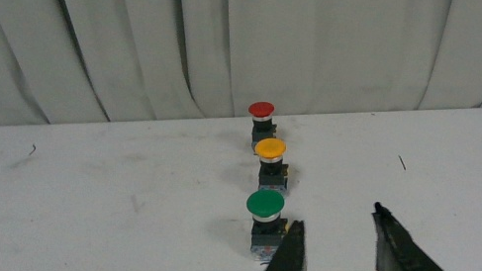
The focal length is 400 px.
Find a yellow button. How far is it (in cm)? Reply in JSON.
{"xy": [268, 148], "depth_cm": 48.3}
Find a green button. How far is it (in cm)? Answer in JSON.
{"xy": [264, 203], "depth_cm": 39.5}
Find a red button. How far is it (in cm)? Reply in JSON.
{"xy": [259, 109], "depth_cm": 57.8}
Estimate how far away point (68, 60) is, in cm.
62.8
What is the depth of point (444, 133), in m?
0.65
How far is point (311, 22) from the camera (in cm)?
60.5
